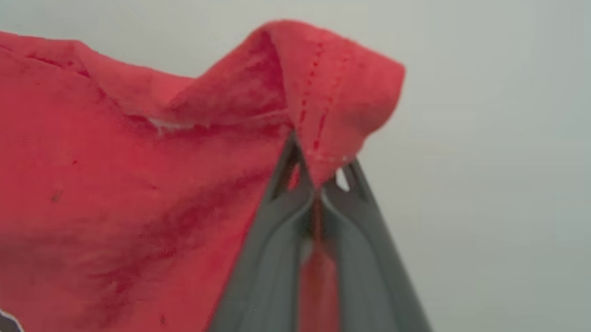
Operator: The surface at x=506, y=296 — depth? (Unit: inches)
Robot: 15.0 inches
Operator: What's the camera's distance to the surface at x=512, y=51? (Unit: inches)
Robot: 11.2 inches
Operator: How much distance lies between the surface at x=556, y=14 and the surface at x=8, y=1, point to point? (Unit: inches)
Robot: 21.1 inches
Operator: Camera distance of the surface at x=556, y=14? (Unit: inches)
Robot: 10.3 inches
Operator: In this picture, how far from the camera is the surface at x=8, y=1? (Unit: inches)
Robot: 17.4 inches
Operator: distance camera the surface at x=544, y=299
(Unit: inches)
Robot: 14.5 inches
Operator: Quick one: depth of the surface at x=474, y=189? (Unit: inches)
Robot: 13.5 inches
